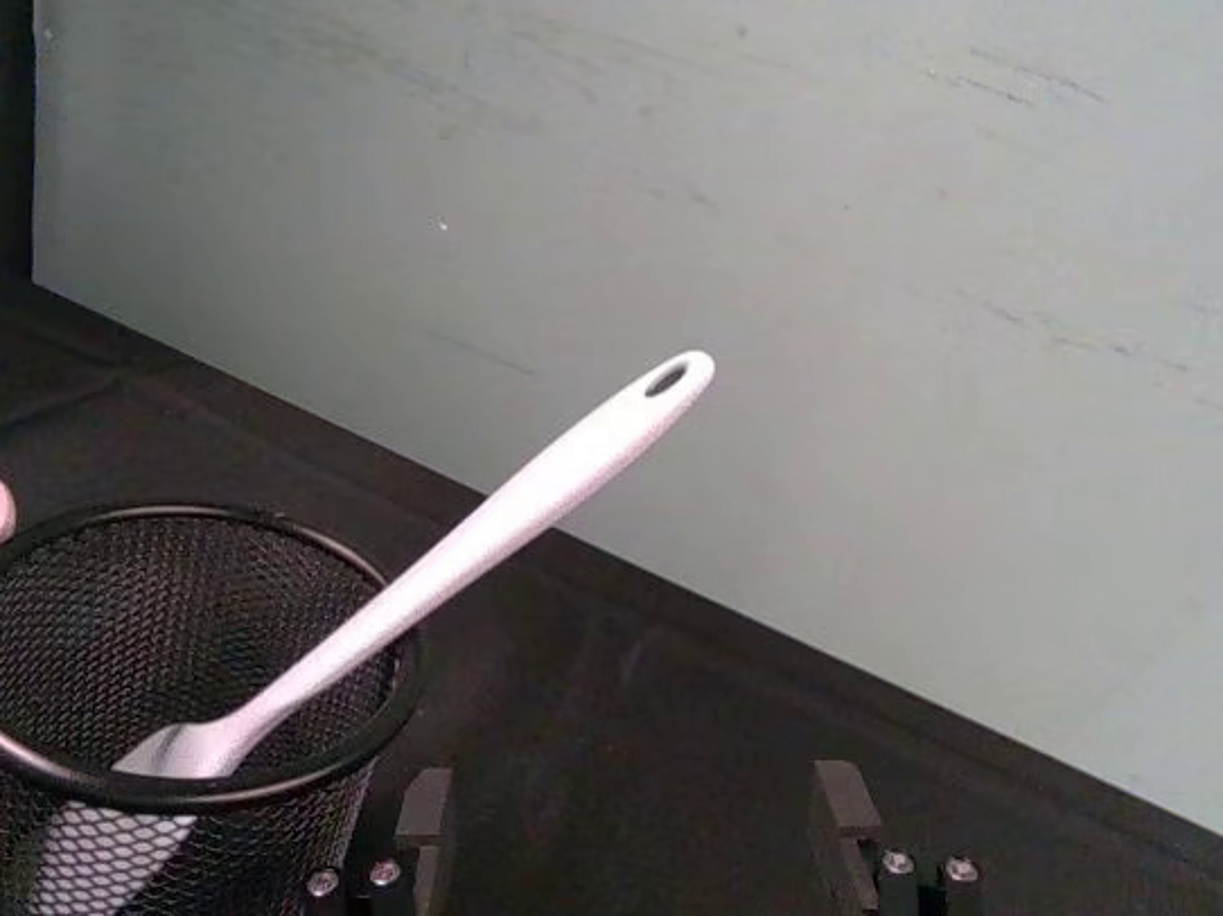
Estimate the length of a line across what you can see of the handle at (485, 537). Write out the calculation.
Actual size: about 13.4 cm
Opposite edges: (245, 730), (710, 358)
Size in pixels = sqrt((710 - 245)^2 + (730 - 358)^2) = 595 px
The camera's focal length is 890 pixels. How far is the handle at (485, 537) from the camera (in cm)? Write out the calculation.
Distance from the camera = focal length * actual size / size in pixels = 890 * 13.4 / 595 = 20.0 cm
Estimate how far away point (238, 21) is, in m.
0.736
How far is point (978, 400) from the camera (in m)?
0.668
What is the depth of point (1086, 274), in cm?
61.7
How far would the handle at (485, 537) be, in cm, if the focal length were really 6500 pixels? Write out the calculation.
Distance from the camera = focal length * actual size / size in pixels = 6500 * 13.4 / 595 = 146.4 cm
